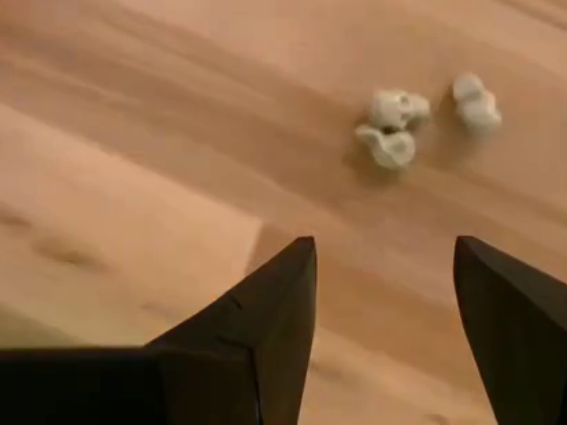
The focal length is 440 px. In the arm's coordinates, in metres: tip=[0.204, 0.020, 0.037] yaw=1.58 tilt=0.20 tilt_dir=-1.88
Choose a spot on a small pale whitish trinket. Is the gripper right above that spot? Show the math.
Small pale whitish trinket: pixel (391, 146)
Spot straight below the gripper: (405, 193)
Error right in the image ≈ -0.005 m
Error up in the image ≈ 0.016 m
Image right, in the arm's axes = (cos(yaw), sin(yaw)) = (cos(1.58), sin(1.58)) = (-0.009, 1.000)
Image up, in the arm's axes = (-sin(yaw), cos(yaw)) = (-1.000, -0.009)
Move = error right × image right + error up × image up = -0.005 × (-0.009, 1.000) + 0.016 × (-1.000, -0.009) = (-0.016, -0.005) m
New position = tip + move = (0.204, 0.020) + (-0.016, -0.005) = (0.188, 0.015) m
Length of the move = √((-0.016)² + (-0.005)²) = 0.017 m
Lined up (within 0.02 m)? 0.017 < 0.02, so yes
